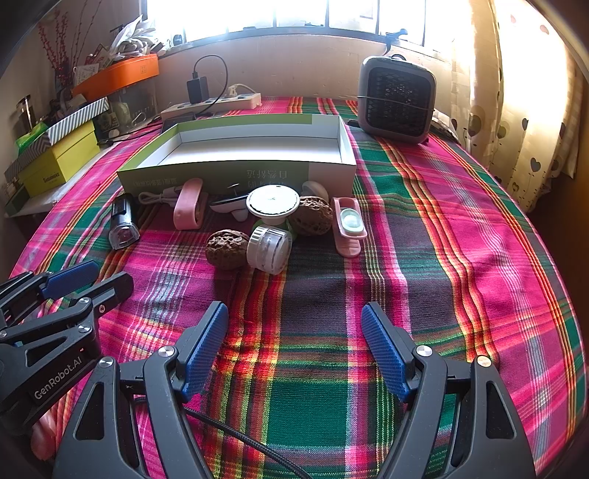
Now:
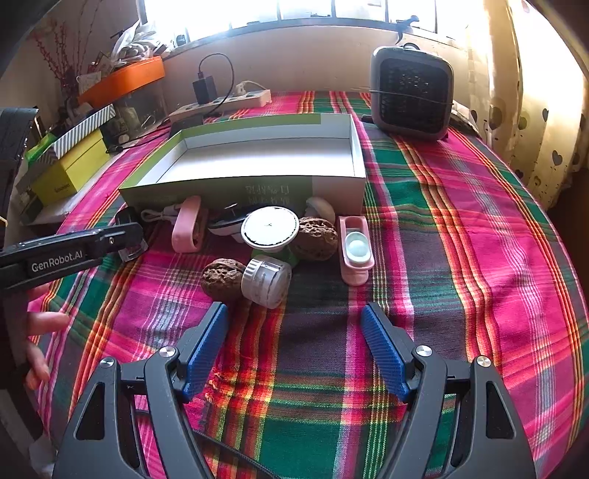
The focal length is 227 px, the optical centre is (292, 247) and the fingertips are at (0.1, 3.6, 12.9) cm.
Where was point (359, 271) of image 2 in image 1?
[353, 244]
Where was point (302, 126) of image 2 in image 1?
[294, 125]
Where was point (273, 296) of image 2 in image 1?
[277, 262]
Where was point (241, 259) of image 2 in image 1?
[244, 231]
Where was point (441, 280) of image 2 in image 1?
[426, 255]
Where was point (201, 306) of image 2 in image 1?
[202, 276]
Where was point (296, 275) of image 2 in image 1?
[295, 247]
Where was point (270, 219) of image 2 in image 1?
[273, 194]
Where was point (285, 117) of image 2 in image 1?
[278, 116]
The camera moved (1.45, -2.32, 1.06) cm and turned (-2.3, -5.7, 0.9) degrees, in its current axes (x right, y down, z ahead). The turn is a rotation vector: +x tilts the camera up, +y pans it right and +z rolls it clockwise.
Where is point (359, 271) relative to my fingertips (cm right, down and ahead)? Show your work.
In image 1: (353, 244)
Lens distortion: small
With the camera's turn undone = (353, 244) rotated by (2.3, 5.7, -0.9) degrees = (378, 233)
Shift in y = 233 − 271 = -38 px
Pixels from centre = 233 − 247 = -14 px
Depth = (focal length × move down − pixels from centre × move ahead) / shift = (227 × (-2.32) − (-14) × 1.06) / (-38) = (-526.64 − (-14.84)) / (-38) = -511.8 / (-38) = 13.5 cm
Right of the camera = (x − centre x) × depth / focal length = (359 − 292) × 13.5 / 227 = 4.0 cm
Down from the camera = (y − centre y) × depth / focal length = (271 − 247) × 13.5 / 227 = 1.4 cm
From the fingertips = (right, down, depth) − fingertips = (4.0, 1.4, 13.5) − (0.1, 3.6, 12.9) = (3.9, -2.2, 0.6) cm
Between the fingers? no
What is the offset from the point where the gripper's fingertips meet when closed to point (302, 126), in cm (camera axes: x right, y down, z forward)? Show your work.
In image 1: (294, 125)
Lens distortion: too large to triangulate
Depth by eye ≈ 25.3 cm
Right of the camera ≈ 1.2 cm
Down from the camera ≈ -15.0 cm
From the fingertips = (right, down, depth) − fingertips = (1.2, -15.0, 25.3) − (0.1, 3.6, 12.9) = (1.1, -18.6, 12.4) cm
Between the fingers? no
